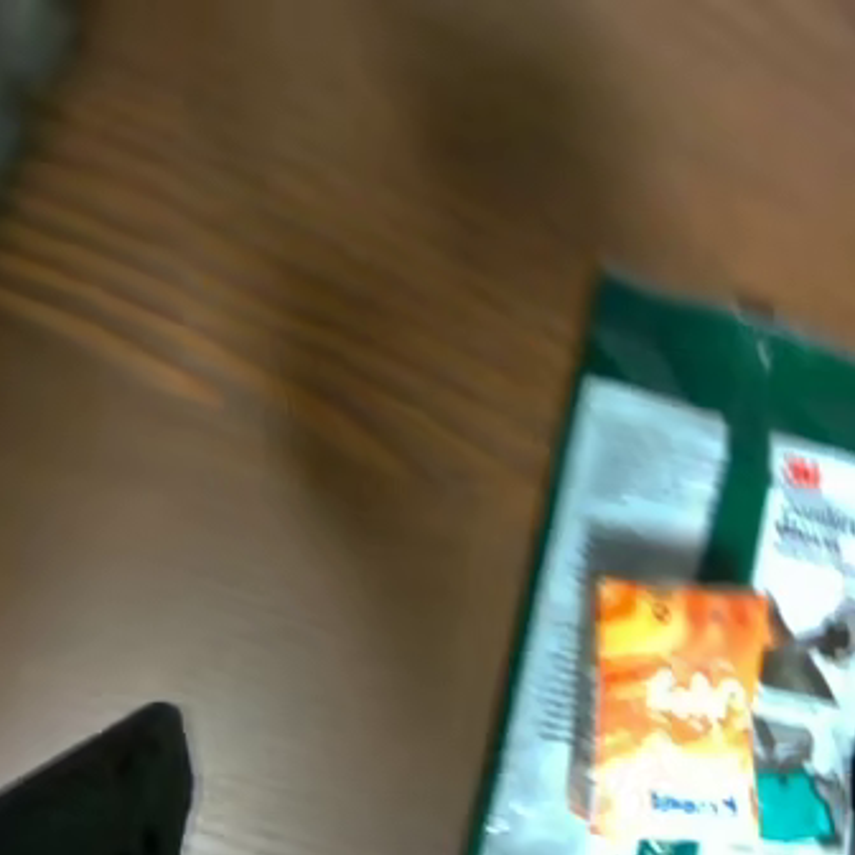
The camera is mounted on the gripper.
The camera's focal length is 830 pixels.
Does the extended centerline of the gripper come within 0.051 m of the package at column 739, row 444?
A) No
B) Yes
A)
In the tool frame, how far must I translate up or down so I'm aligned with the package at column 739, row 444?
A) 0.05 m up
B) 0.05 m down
B)
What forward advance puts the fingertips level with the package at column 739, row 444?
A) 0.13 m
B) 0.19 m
B)
